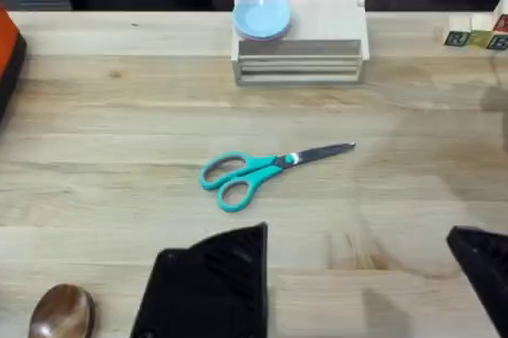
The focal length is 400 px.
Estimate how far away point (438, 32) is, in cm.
60.9
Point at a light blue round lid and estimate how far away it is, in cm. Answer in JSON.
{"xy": [261, 16], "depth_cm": 54.3}
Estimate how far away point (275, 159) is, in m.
0.527
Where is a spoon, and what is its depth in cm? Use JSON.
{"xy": [64, 310], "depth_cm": 45.5}
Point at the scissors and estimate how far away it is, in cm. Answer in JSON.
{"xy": [263, 167], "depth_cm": 52.5}
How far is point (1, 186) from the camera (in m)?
0.537
